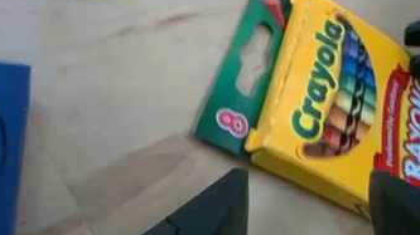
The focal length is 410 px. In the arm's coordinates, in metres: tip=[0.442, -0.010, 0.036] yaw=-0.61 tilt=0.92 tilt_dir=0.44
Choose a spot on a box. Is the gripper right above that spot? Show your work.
Box: pixel (351, 117)
Spot straight below the gripper: (267, 199)
Gap right in the image ≈ 0.025 m
Gap up in the image ≈ 0.029 m
Image right, in the arm's axes = (cos(yaw), sin(yaw)) = (cos(-0.61), sin(-0.61)) = (0.820, -0.573)
Image up, in the arm's axes = (-sin(yaw), cos(yaw)) = (0.573, 0.820)
Move = gap right × image right + gap up × image up = 0.025 × (0.820, -0.573) + 0.029 × (0.573, 0.820) = (0.037, 0.009) m
Target = tip + move = (0.442, -0.010) + (0.037, 0.009) = (0.479, -0.001) m
Distance to move = √(0.037² + 0.009²) = 0.038 m
Lined up (within 0.02 m)? 0.038 ≥ 0.02, so no
